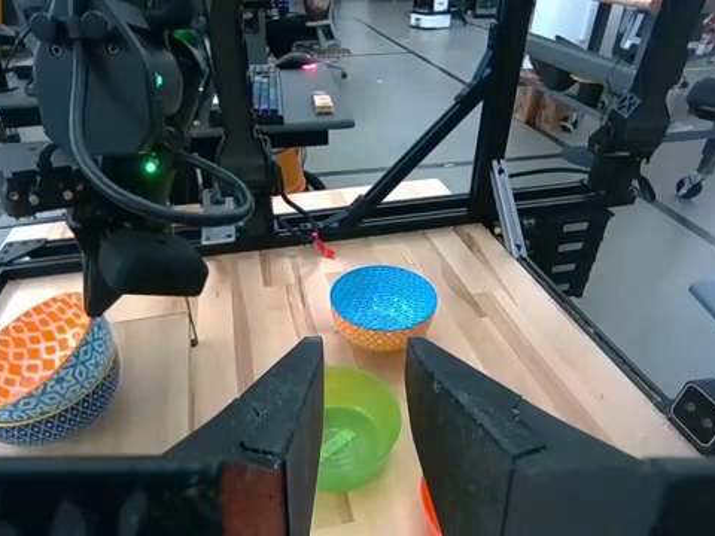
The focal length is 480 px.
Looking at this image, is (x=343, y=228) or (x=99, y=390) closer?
(x=99, y=390)

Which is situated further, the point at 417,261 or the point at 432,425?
the point at 417,261

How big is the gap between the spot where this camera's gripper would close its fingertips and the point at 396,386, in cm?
41.5

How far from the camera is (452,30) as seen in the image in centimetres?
602.2

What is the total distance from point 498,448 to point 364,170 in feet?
9.913

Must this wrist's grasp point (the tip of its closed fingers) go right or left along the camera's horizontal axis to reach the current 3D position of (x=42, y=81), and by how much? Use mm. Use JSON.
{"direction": "left", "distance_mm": 160}

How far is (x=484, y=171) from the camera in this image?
0.762 m

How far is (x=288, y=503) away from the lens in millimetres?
62

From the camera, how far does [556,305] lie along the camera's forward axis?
62.7 cm

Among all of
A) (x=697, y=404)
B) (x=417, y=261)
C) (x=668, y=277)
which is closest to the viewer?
(x=697, y=404)

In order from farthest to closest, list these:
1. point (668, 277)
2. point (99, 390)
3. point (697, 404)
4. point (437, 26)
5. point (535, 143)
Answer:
1. point (437, 26)
2. point (535, 143)
3. point (668, 277)
4. point (697, 404)
5. point (99, 390)

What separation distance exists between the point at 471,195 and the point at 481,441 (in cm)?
75.9

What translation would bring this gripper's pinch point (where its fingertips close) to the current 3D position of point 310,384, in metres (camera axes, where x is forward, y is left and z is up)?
(-0.030, 0.010, 0.001)

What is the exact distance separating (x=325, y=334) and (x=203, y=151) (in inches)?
23.97

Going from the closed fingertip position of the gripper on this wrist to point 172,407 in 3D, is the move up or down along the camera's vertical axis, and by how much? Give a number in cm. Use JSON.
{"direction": "down", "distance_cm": 10.7}

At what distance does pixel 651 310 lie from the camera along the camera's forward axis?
1987 millimetres

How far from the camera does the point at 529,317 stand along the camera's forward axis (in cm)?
60.6

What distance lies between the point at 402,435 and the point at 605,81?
2628mm

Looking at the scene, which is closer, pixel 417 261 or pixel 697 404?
pixel 697 404

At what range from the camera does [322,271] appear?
681 millimetres

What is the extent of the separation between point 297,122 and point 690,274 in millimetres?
1978

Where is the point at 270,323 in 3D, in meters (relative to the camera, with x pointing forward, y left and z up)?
(0.586, 0.108, -0.069)

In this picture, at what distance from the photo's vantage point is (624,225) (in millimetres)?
2551

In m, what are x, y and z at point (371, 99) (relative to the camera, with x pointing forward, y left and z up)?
(4.212, -0.114, 1.463)

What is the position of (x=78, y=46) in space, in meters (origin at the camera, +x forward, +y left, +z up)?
(0.226, 0.137, 0.109)

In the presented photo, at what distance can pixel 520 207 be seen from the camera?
81.0cm

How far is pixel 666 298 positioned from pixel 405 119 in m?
2.323
